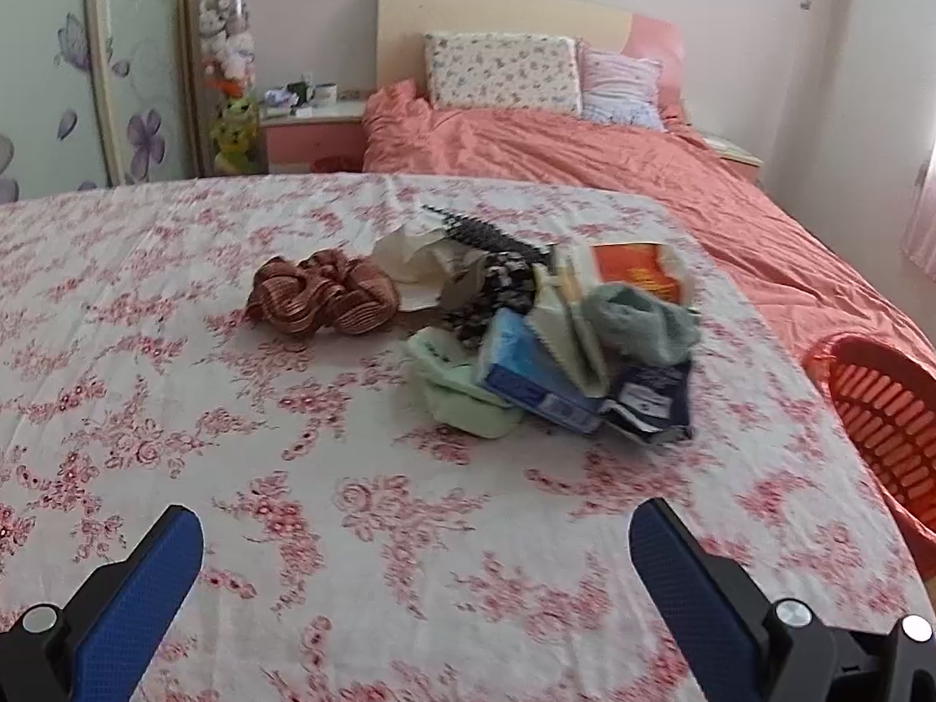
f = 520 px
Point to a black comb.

(x=488, y=234)

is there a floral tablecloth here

Yes

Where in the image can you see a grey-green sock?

(x=642, y=316)

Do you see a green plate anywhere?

No

